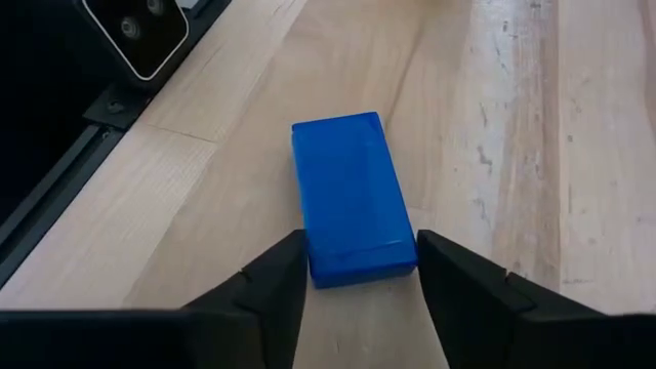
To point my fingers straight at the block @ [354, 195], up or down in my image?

Up

